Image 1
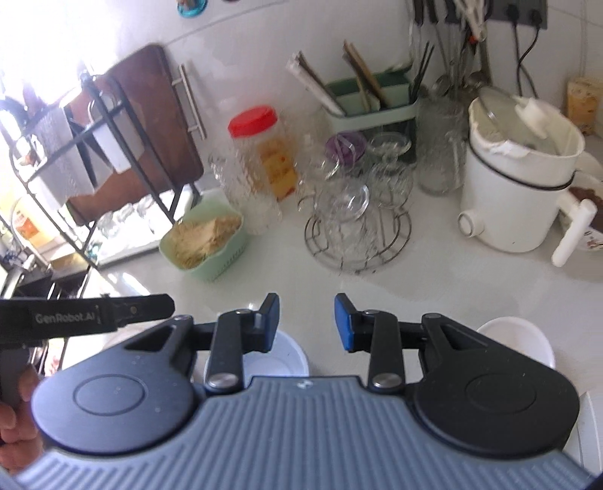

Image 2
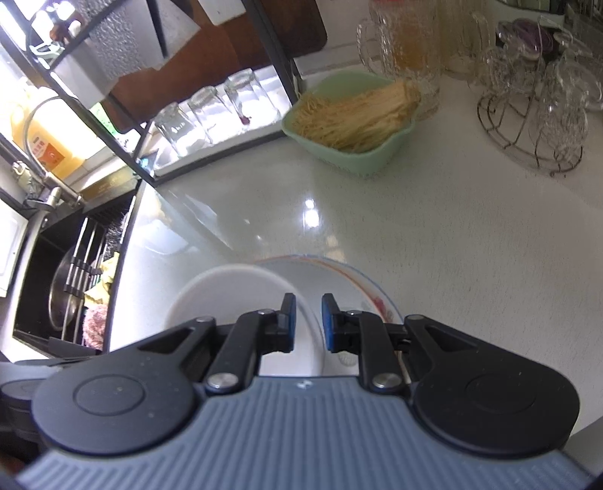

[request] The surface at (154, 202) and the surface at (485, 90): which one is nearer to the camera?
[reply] The surface at (485, 90)
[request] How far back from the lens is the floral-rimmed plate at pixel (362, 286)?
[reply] 0.210 m
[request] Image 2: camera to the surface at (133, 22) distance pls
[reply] 0.212 m
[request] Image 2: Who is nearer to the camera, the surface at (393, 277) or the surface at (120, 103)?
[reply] The surface at (393, 277)
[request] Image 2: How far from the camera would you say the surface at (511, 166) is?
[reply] 0.260 m
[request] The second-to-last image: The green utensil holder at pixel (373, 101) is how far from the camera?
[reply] 0.435 m
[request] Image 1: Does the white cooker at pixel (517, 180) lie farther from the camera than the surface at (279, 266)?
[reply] No
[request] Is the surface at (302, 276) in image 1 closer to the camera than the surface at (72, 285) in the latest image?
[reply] Yes
